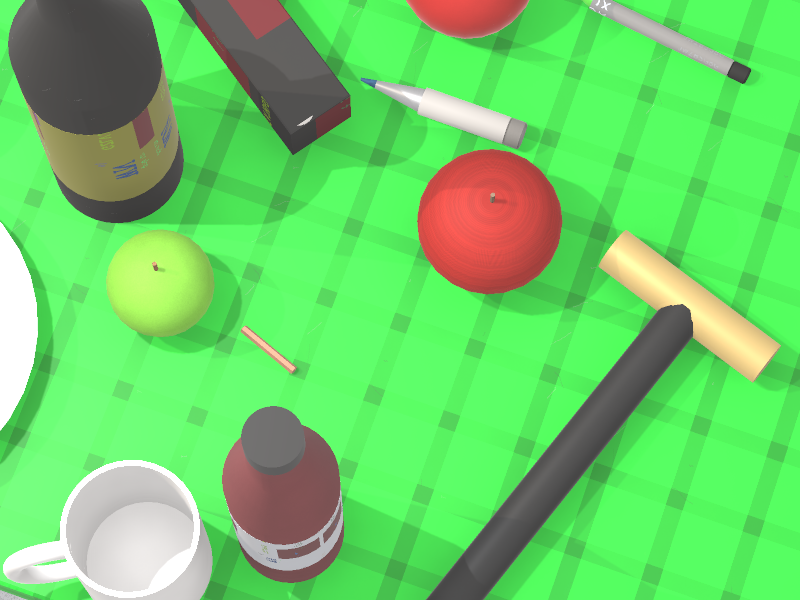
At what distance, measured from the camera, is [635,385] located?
1.418 meters

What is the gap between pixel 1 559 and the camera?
1.413m

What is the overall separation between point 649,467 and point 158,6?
0.400 meters

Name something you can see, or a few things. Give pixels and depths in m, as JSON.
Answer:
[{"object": "bottle", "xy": [284, 496], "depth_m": 1.247}, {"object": "mug", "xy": [125, 538], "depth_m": 1.413}]

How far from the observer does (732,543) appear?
141.7cm

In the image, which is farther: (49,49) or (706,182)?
(706,182)

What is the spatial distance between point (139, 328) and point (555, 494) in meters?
0.250

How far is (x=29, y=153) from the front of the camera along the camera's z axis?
148.0 centimetres

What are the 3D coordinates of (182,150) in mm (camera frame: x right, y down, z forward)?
(-127, -87, 1474)

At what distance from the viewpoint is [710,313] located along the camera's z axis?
1.427 meters

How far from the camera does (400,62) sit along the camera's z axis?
1.497m

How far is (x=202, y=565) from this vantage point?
1360 mm

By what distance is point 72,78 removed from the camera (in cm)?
127.2

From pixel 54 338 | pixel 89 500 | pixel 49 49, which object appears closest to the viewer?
pixel 49 49

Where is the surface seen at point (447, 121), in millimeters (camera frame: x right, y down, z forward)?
(28, -104, 1475)

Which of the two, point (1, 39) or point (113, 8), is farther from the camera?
point (1, 39)

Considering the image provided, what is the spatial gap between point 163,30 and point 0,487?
29.0 cm

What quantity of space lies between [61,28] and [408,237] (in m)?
0.299
